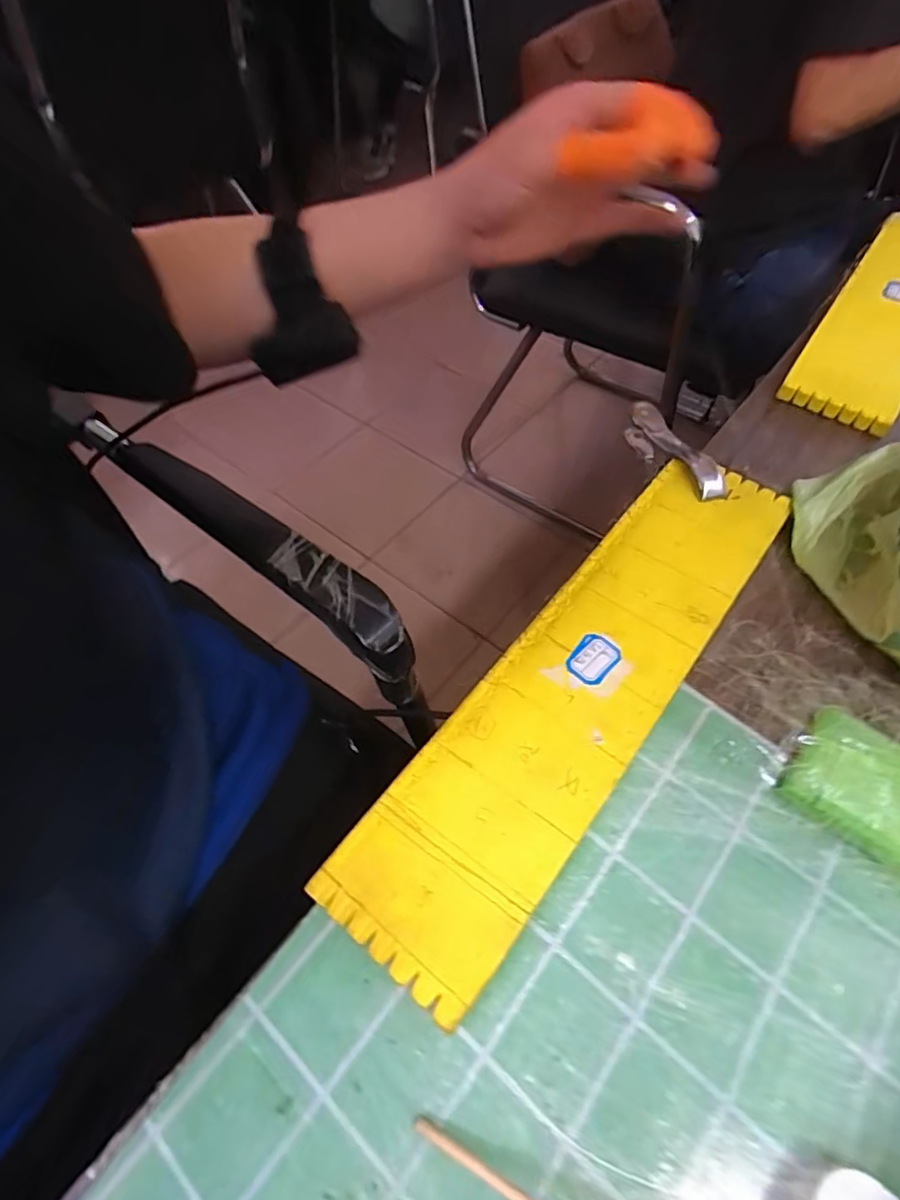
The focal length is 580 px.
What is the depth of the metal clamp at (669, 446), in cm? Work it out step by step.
Opposite edges: (630, 411), (725, 497)
True span ≈ 9.2 cm
Apparent span = sqrt((725 - 630)^2 + (497 - 411)^2) = 128 px
Distance = focal length * true span / apparent span = 580 * 9.2 / 128 = 41.7 cm
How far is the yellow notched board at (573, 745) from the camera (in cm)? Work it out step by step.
Opposite edges: (755, 482), (379, 964)
True span ≈ 32.2 cm
Apparent span = sqrt((755 - 379)^2 + (964 - 482)^2) = 611 px
Distance = focal length * true span / apparent span = 580 * 32.2 / 611 = 30.6 cm
